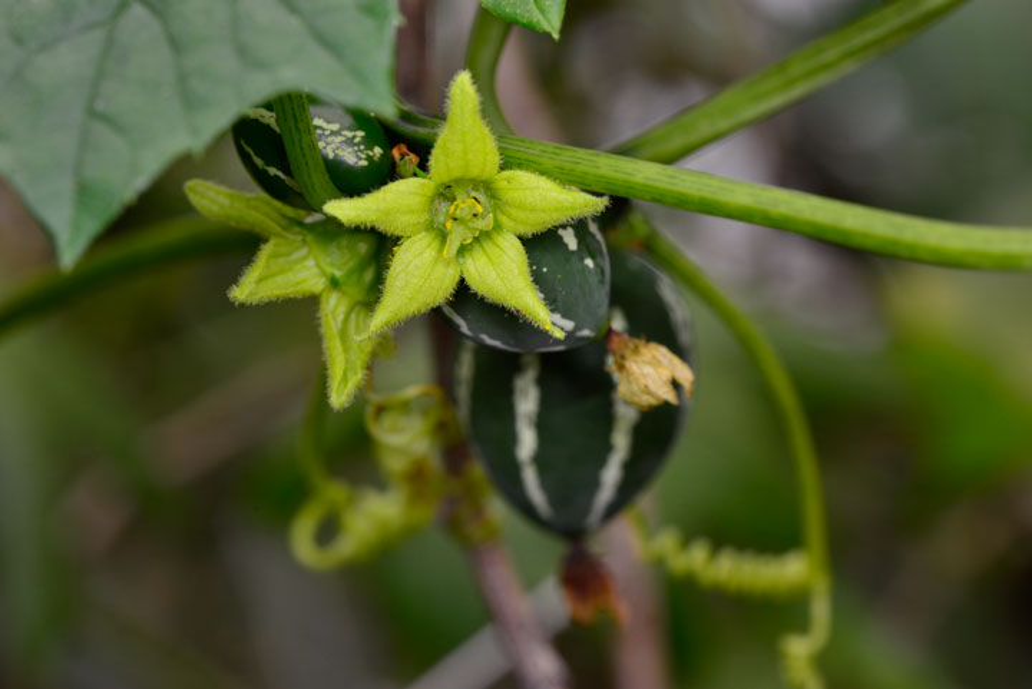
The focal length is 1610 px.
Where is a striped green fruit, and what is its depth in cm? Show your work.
Pixel: (574, 413)
Edges: (510, 502), (668, 278)
Apparent size = √((668 - 510)² + (502 - 278)²) = 274 px
Physical size ≈ 2.3 cm
Depth = focal length · physical size / apparent size = 1610 · 2.3 / 274 = 13.5 cm
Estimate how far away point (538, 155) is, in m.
0.117
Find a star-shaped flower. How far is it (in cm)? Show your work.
Pixel: (465, 221)
Edges: (370, 324), (531, 172)
Apparent size = √((531 - 370)² + (324 - 172)²) = 221 px
Physical size ≈ 1.6 cm
Depth = focal length · physical size / apparent size = 1610 · 1.6 / 221 = 11.7 cm
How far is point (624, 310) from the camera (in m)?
0.131
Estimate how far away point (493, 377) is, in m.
0.132
